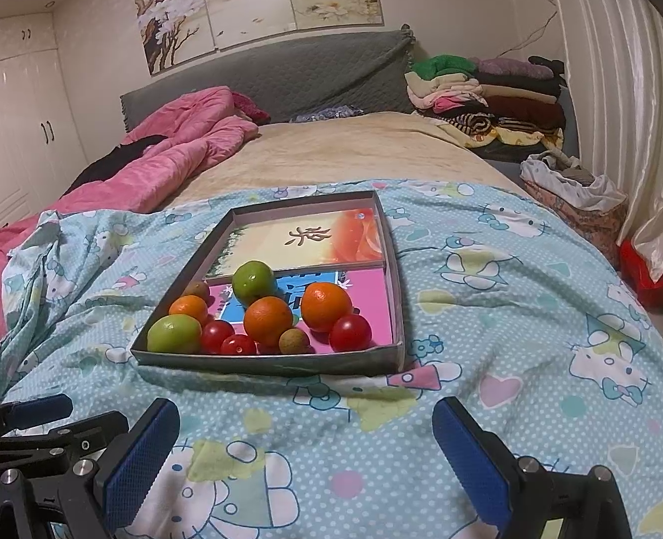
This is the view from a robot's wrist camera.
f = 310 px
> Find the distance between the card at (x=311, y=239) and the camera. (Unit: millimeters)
369 millimeters, roughly.
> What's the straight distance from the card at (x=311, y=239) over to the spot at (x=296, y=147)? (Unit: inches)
About 28.4 inches.
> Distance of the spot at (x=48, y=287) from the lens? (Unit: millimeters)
Roughly 321 millimeters.
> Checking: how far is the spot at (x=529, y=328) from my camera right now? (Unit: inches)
The depth is 9.2 inches.
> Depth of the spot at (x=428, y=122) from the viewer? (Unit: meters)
1.170 meters, roughly.
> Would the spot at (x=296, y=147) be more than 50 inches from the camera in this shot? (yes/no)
No.
